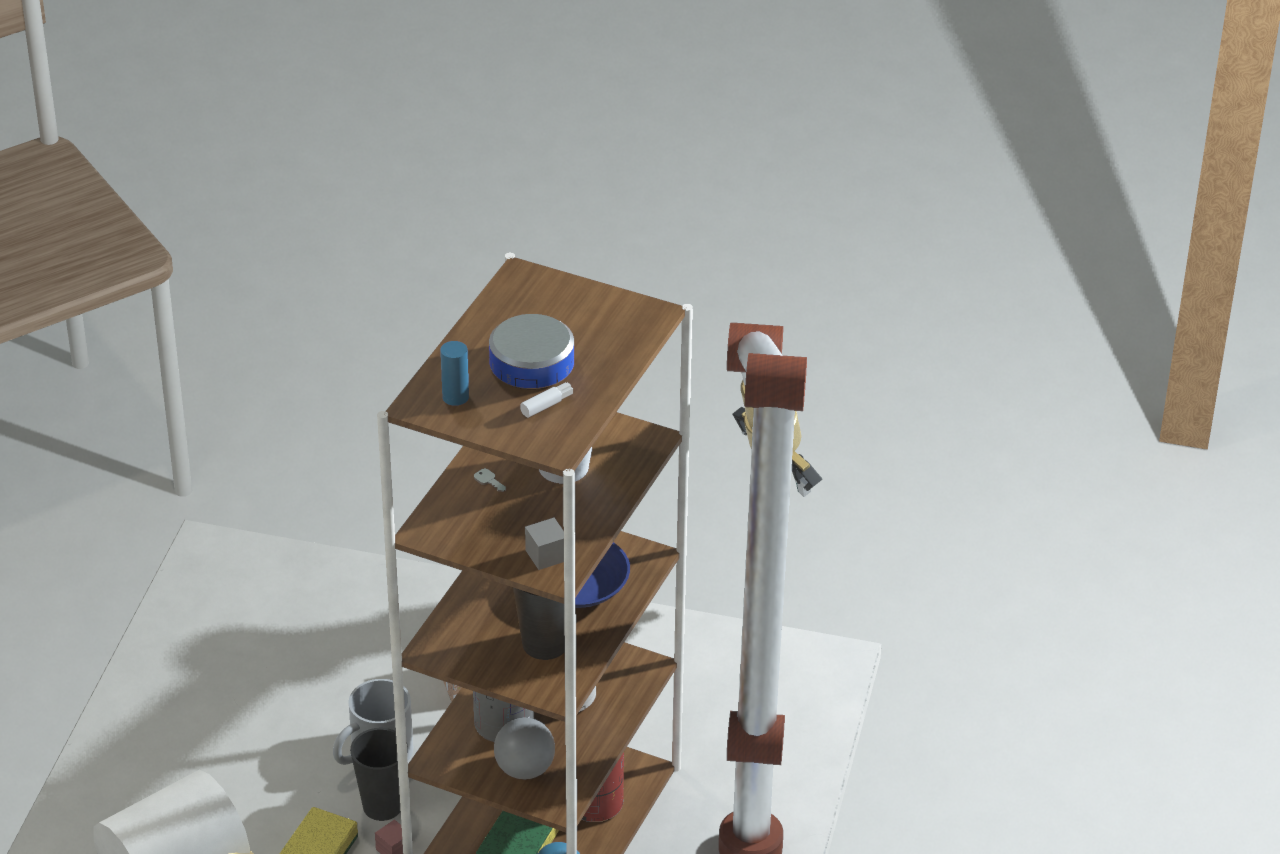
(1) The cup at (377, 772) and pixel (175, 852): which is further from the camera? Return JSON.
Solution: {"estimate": "cup at (377, 772)"}
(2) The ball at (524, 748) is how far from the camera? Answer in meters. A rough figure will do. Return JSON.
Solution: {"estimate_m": 3.4}
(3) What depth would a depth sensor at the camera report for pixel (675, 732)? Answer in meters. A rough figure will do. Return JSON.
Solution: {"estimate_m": 3.6}
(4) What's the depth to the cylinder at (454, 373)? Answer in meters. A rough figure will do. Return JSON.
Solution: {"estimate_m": 3.1}
